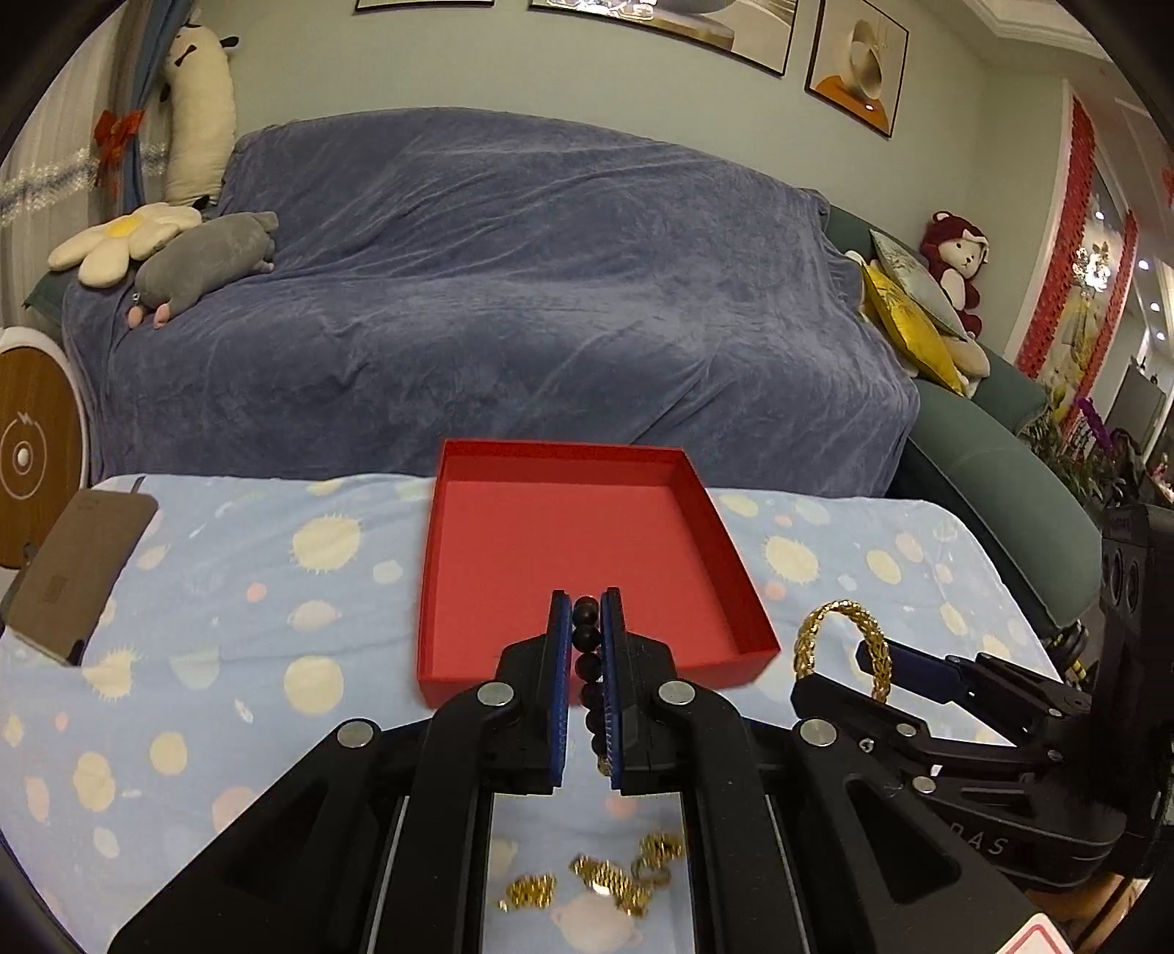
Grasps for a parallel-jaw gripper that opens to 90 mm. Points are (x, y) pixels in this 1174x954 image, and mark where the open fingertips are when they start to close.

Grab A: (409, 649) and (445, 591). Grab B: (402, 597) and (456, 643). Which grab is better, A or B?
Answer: B

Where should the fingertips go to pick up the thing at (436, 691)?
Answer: [[411, 593], [448, 590]]

